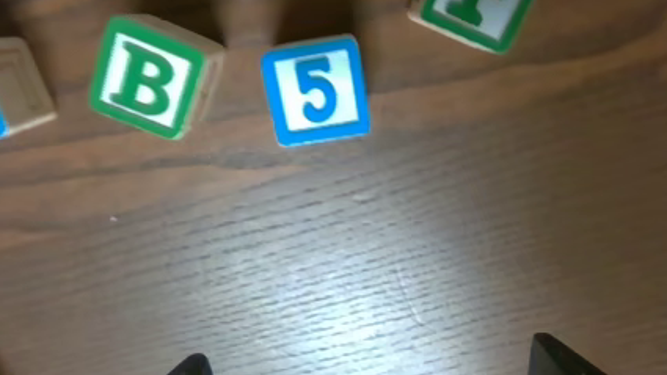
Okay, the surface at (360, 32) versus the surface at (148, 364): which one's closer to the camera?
the surface at (360, 32)
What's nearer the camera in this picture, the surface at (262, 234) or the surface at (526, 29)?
the surface at (526, 29)
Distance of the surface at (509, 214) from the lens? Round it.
approx. 20 cm
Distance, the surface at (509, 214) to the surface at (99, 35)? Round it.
approx. 17 cm
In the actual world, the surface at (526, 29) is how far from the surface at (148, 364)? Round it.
approx. 21 cm
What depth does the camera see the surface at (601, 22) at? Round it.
approx. 18 cm
